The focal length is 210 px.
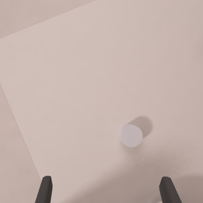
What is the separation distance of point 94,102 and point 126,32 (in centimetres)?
9.5

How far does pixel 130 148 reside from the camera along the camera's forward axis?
0.268 metres

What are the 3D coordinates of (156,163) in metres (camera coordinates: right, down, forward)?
(0.069, 0.078, 0.271)

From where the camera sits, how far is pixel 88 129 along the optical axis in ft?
0.867

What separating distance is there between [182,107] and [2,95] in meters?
0.226

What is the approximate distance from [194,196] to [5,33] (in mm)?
311

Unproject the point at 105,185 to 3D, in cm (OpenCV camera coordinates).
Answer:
(0.4, 10.5, 26.7)

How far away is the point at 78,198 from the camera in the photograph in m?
0.265

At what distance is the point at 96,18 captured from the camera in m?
0.262

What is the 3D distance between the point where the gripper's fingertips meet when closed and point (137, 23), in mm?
199

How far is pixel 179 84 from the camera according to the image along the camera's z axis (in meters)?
0.271

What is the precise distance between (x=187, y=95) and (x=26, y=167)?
0.220 m

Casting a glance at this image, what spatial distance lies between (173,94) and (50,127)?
6.22 inches

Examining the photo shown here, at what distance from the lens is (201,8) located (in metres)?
0.271

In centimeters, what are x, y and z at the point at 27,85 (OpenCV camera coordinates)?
(-9.1, -1.9, 25.8)

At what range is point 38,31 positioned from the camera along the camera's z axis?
0.844 ft

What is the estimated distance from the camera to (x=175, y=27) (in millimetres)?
269

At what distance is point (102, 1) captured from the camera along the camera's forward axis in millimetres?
262

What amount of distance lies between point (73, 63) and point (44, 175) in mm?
144
